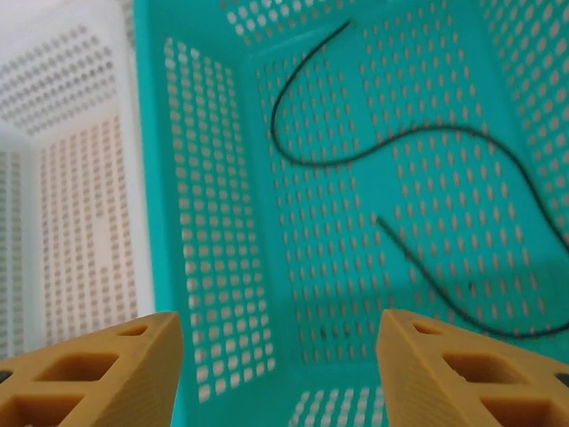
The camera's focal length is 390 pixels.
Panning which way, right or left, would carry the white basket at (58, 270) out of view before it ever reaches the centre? right
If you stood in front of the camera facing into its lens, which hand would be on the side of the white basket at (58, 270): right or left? right
